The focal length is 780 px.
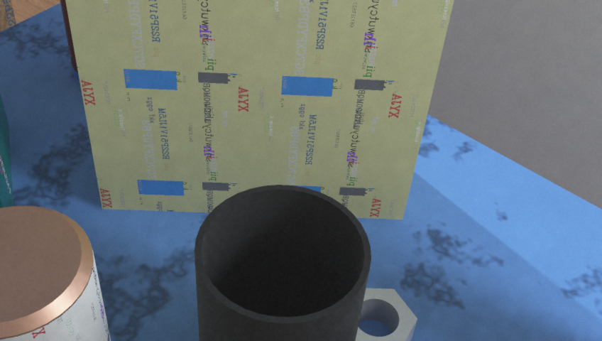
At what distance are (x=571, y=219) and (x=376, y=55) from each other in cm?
19.4

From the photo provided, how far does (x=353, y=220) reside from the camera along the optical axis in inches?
13.95

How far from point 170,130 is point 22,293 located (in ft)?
0.540

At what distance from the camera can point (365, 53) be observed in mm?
406

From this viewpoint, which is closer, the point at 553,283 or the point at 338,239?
the point at 338,239

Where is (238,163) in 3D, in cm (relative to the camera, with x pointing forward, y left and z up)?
(46.2, 3.7, 0.4)

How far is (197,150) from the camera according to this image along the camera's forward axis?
1.489 feet

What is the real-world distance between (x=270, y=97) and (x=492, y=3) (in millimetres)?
532

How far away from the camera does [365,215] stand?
49.6 cm

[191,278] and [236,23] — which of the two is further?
[191,278]

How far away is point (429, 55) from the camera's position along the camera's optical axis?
0.407 m

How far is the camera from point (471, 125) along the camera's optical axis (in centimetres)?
99.8

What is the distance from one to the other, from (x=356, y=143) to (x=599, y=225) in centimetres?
17.8

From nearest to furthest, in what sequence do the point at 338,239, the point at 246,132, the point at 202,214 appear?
the point at 338,239 → the point at 246,132 → the point at 202,214

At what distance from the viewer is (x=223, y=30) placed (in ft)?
1.295

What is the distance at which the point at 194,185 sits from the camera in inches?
18.70

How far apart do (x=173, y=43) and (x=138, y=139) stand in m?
0.072

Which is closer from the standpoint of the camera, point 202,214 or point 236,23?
point 236,23

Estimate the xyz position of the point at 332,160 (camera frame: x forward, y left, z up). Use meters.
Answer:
(0.461, -0.019, 0.006)

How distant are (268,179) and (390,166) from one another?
0.073 m

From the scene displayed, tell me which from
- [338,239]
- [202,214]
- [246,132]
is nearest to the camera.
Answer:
[338,239]

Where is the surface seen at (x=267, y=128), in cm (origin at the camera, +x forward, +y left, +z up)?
(44.3, 1.9, 2.4)

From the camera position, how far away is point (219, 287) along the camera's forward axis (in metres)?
0.392
